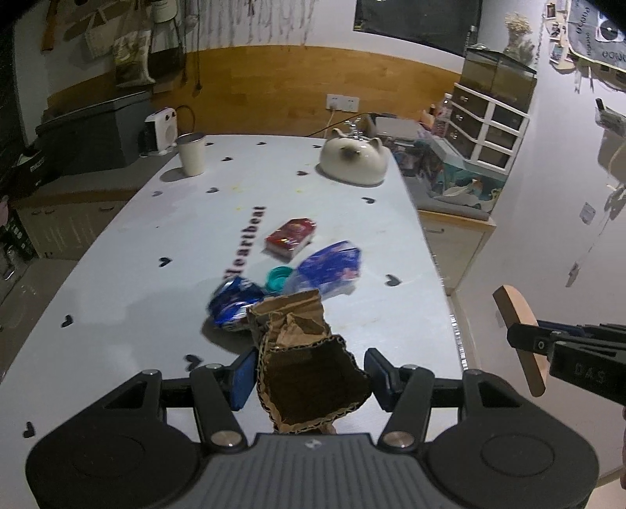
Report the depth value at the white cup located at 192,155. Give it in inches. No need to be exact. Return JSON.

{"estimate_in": 26}

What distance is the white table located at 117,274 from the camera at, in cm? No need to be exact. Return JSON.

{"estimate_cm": 44}

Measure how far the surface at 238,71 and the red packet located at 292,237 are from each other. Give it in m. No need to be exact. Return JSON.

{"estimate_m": 1.31}

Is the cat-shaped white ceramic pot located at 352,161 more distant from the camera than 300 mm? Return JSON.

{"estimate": true}

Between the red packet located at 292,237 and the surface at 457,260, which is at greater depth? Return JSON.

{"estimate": "surface at 457,260"}

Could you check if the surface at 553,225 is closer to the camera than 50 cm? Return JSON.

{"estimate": false}

